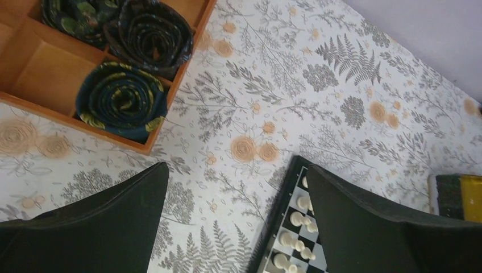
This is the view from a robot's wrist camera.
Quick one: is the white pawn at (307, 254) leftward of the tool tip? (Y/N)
N.
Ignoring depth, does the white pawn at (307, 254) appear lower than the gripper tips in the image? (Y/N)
Y.
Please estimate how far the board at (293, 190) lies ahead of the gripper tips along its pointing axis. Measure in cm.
9.5 centimeters.
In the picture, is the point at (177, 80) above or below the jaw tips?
Above.
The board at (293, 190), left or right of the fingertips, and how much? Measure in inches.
Right: 3.1 inches.
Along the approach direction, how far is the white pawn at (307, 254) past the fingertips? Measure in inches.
0.6 inches.
